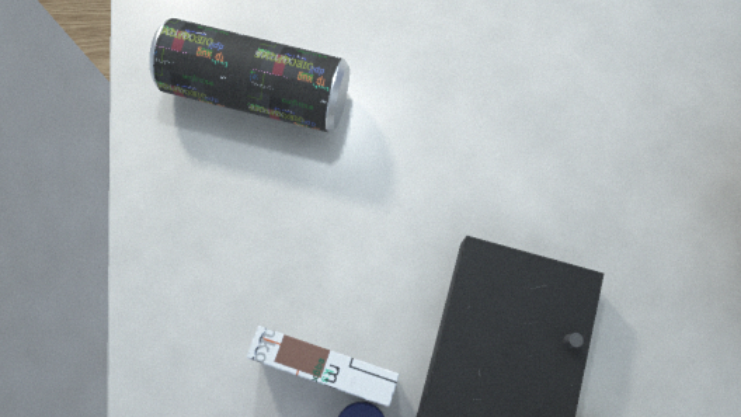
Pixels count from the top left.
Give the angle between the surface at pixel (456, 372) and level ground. 0°.
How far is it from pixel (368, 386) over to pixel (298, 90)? 202 mm.
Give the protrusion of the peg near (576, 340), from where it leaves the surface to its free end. 12 mm.
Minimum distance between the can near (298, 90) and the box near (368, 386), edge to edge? 146 mm.
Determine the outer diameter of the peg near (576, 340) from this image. 9 mm.
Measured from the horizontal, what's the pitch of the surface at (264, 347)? 0°.
